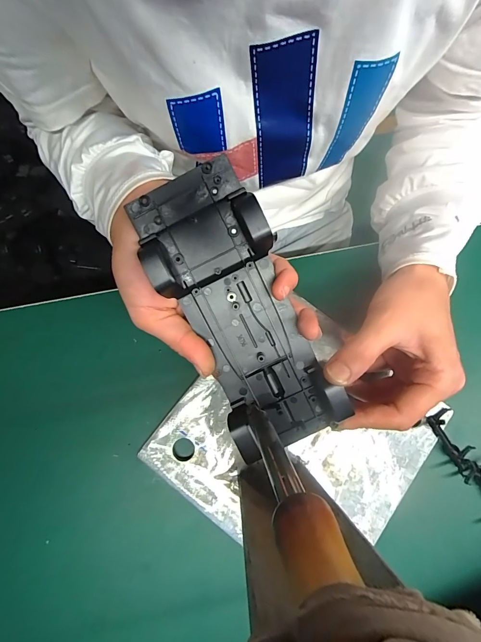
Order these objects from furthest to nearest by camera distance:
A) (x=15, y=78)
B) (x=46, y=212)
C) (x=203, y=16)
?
(x=46, y=212) > (x=15, y=78) > (x=203, y=16)

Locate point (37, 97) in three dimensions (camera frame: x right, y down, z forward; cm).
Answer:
(-15.4, -16.9, 24.2)

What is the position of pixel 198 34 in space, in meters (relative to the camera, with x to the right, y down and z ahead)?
(-0.025, -0.175, 0.195)

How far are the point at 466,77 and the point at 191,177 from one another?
242mm

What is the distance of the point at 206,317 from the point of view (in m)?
0.218

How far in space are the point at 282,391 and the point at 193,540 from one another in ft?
0.498

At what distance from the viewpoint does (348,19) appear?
187 millimetres

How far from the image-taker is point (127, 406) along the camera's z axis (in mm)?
280

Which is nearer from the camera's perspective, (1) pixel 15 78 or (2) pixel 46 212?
(1) pixel 15 78

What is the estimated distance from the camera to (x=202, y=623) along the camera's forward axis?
247 millimetres

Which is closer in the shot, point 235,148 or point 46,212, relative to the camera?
point 235,148

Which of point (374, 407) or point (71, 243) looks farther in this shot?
point (71, 243)

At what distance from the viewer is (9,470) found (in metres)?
0.269

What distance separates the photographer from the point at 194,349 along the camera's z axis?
20.9cm

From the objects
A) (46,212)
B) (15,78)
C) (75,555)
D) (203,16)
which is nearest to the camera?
(203,16)

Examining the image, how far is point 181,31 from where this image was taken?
0.626 ft

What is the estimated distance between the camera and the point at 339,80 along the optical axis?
217 millimetres

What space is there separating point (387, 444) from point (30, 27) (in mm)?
395

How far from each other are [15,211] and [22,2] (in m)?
0.739

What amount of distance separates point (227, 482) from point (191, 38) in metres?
0.313

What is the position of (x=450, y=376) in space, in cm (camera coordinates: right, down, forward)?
(13.9, 3.7, 21.0)

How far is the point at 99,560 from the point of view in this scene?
26.0 cm

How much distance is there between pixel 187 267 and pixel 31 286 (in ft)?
2.676
